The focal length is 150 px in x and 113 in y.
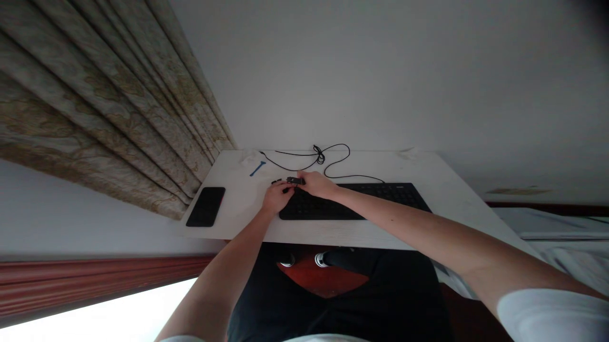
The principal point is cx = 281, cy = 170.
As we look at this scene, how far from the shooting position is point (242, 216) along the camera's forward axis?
0.44 m

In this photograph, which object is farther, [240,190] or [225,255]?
[240,190]

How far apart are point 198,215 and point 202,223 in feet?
0.11

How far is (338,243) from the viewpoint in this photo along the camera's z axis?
372mm

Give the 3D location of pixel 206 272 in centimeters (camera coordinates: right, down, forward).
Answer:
(-13.9, 25.1, 27.4)

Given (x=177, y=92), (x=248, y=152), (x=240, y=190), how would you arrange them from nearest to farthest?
(x=177, y=92) < (x=240, y=190) < (x=248, y=152)

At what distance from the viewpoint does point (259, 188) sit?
507 mm

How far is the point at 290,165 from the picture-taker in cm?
56.8

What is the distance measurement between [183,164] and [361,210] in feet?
1.55

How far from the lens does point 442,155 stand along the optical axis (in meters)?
0.65

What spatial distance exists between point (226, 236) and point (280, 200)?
0.20m

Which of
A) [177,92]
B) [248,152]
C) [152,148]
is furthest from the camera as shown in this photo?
[248,152]

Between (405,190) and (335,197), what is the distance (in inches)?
10.80

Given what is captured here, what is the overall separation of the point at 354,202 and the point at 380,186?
216 millimetres

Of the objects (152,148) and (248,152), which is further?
(248,152)

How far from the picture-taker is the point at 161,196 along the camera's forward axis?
0.36 metres

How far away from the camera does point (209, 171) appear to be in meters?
0.57

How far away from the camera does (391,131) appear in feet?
2.06

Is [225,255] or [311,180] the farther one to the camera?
[311,180]

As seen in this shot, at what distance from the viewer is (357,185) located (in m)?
0.47

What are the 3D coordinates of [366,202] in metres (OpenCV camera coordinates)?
(0.167, 0.084, 0.294)

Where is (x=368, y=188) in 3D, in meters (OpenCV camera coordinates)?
(0.270, 0.074, 0.461)

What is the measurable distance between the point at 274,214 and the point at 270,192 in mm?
78
